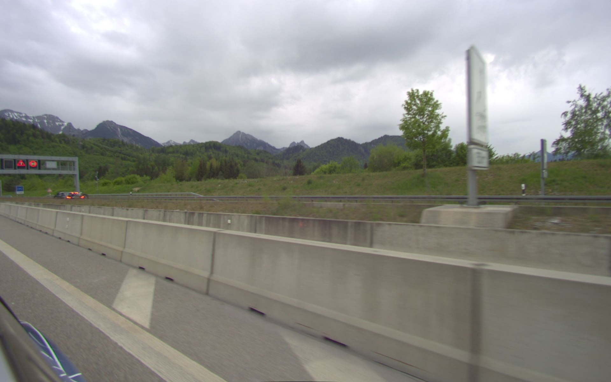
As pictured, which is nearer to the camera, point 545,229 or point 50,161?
point 545,229

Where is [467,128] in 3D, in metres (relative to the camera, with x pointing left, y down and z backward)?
(-3.03, -1.10, -5.79)

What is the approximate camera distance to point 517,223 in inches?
204

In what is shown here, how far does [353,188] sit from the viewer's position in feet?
95.9

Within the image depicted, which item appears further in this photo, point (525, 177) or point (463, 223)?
point (525, 177)

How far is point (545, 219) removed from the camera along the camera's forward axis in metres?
5.35

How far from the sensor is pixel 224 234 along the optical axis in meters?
9.34

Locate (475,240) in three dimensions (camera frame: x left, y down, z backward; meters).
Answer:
(-2.82, 0.80, -5.13)

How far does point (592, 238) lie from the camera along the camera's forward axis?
423 cm

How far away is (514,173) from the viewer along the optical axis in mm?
22253

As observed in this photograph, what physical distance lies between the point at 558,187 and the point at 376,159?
56.6 ft

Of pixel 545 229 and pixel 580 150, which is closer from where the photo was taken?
pixel 545 229

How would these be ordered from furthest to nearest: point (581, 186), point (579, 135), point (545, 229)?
point (579, 135), point (581, 186), point (545, 229)

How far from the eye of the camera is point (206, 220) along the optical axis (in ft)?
33.4

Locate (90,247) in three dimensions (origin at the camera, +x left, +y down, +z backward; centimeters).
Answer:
(553, 147, -836)

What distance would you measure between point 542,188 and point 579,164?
3974mm

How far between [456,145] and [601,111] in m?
10.1

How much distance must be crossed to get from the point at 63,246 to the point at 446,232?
10.3m

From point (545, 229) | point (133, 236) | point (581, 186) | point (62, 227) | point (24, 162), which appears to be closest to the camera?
point (545, 229)

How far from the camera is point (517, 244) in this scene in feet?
15.6

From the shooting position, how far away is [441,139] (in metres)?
25.1

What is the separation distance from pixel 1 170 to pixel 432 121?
258 feet

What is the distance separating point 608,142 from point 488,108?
82.1 ft
